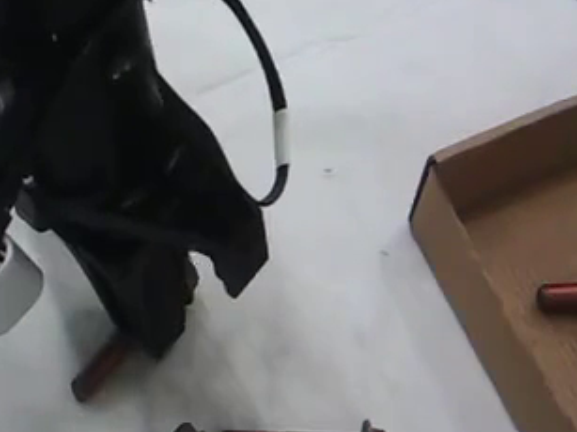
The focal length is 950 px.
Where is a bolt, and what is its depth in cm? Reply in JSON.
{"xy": [109, 357], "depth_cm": 40.6}
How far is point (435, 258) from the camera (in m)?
0.419
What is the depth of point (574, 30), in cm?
50.0
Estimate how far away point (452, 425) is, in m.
0.389
